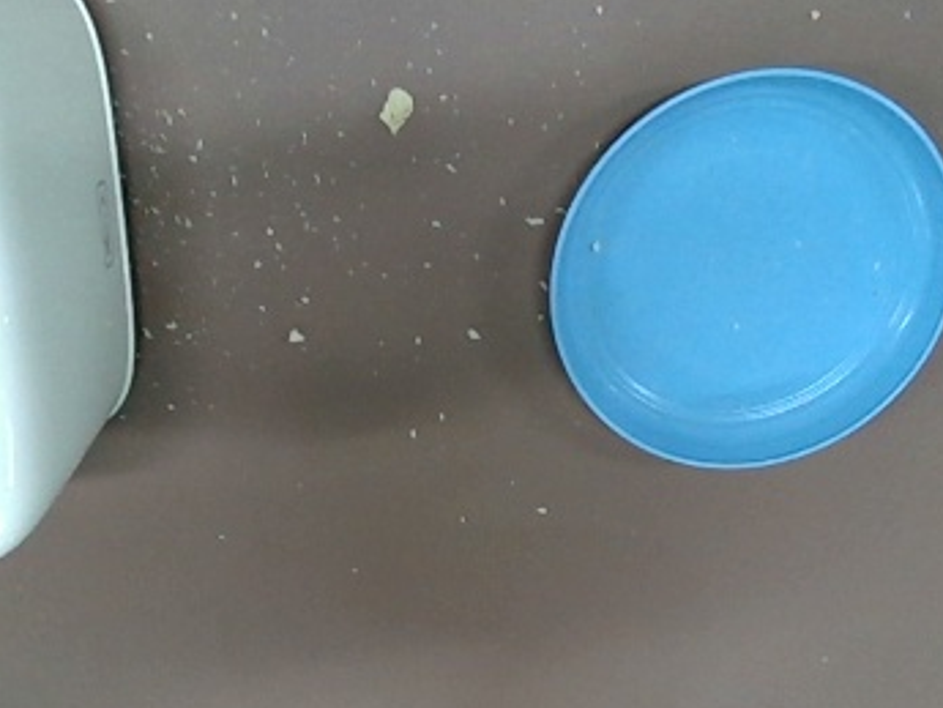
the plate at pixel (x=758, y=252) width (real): 199 millimetres
